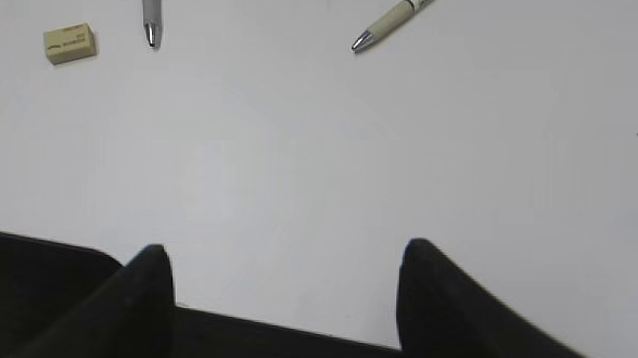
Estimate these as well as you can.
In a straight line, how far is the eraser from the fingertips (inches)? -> 12.7 inches
